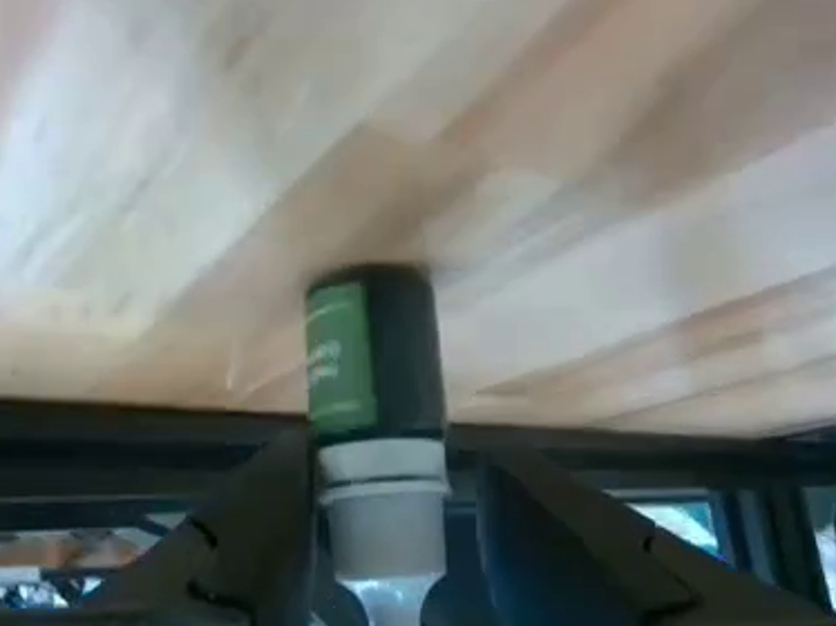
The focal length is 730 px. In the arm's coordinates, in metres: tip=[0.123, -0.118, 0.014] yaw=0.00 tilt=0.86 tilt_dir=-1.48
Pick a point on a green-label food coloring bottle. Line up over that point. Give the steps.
Green-label food coloring bottle: at (372, 378)
Where the gripper would land: (384, 311)
Error right in the image ≈ -0.005 m
Error up in the image ≈ 0.016 m, after correcting for the viewing angle (in raw pixels, the point is below the landing spot)
Image right, in the arm's axes = (cos(yaw), sin(yaw)) = (cos(0.00), sin(0.00)) = (1.000, 0.000)
Image up, in the arm's axes = (-sin(yaw), cos(yaw)) = (0.000, 1.000)
Move = error right · image right + error up · image up = -0.005 · (1.000, 0.000) + 0.016 · (0.000, 1.000) = (-0.005, 0.016) m
Goal = tip + move = (0.123, -0.118) + (-0.005, 0.016) = (0.118, -0.102) m
Distance to move = √((-0.005)² + 0.016²) = 0.017 m
Lined up before moving (within 0.02 m)? 0.017 < 0.02, so yes
